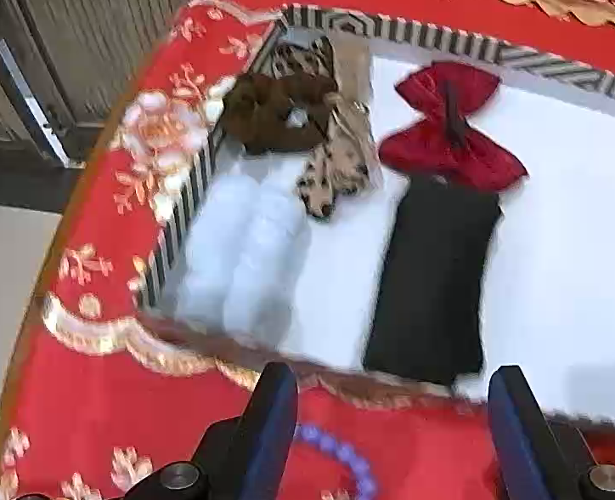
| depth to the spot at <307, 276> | 271 millimetres |
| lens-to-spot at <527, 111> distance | 318 millimetres |
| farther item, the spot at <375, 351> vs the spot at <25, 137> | the spot at <25, 137> |
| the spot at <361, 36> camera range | 334 millimetres |
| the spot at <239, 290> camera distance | 228 millimetres |
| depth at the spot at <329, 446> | 224 millimetres |
